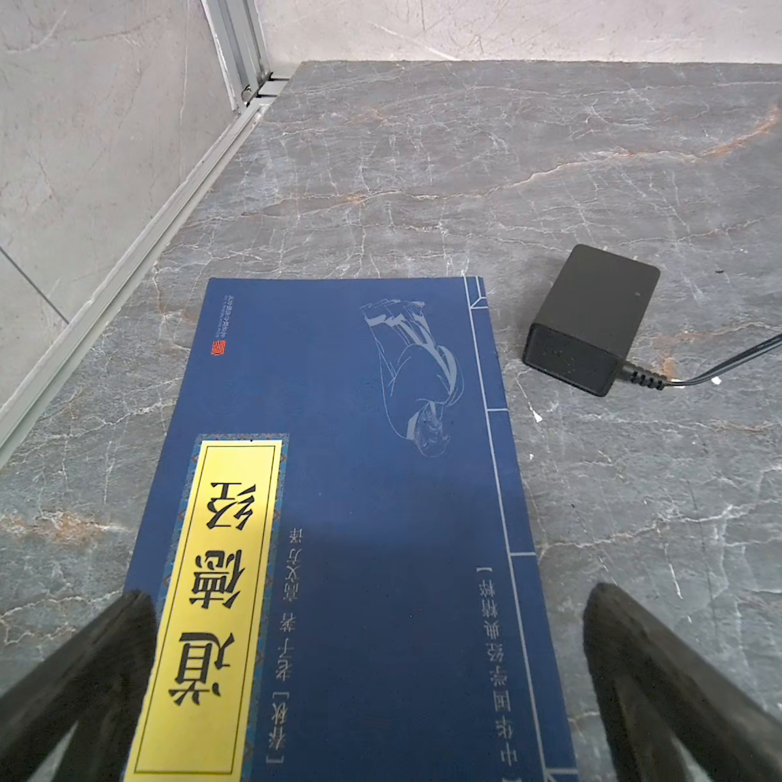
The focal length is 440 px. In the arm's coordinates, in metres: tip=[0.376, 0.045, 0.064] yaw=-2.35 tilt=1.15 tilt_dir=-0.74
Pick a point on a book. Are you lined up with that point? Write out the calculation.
Book: pixel (355, 474)
Spot straight below the gripper: (377, 655)
Error right in the image ≈ -0.006 m
Error up in the image ≈ 0.052 m
Image right, in the arm's axes = (cos(yaw), sin(yaw)) = (cos(-2.35), sin(-2.35)) = (-0.703, -0.711)
Image up, in the arm's axes = (-sin(yaw), cos(yaw)) = (0.711, -0.703)
Move = error right * image right + error up * image up = -0.006 * (-0.703, -0.711) + 0.052 * (0.711, -0.703) = (0.041, -0.032) m
Goal = tip + move = (0.376, 0.045) + (0.041, -0.032) = (0.417, 0.013) m
Distance to move = sqrt(0.041^2 + (-0.032)^2) = 0.052 m
Lined up (within 0.02 m)? 0.052 >= 0.02, so no
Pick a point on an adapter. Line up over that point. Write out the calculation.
Adapter: pixel (590, 317)
Spot straight below the gripper: (377, 655)
Error right in the image ≈ 0.085 m
Error up in the image ≈ 0.098 m
Image right, in the arm's axes = (cos(yaw), sin(yaw)) = (cos(-2.35), sin(-2.35)) = (-0.703, -0.711)
Image up, in the arm's axes = (-sin(yaw), cos(yaw)) = (0.711, -0.703)
Move = error right * image right + error up * image up = 0.085 * (-0.703, -0.711) + 0.098 * (0.711, -0.703) = (0.010, -0.129) m
Goal = tip + move = (0.376, 0.045) + (0.010, -0.129) = (0.386, -0.084) m
Distance to move = sqrt(0.010^2 + (-0.129)^2) = 0.129 m
Lined up before moving (within 0.02 m)? 0.129 >= 0.02, so no
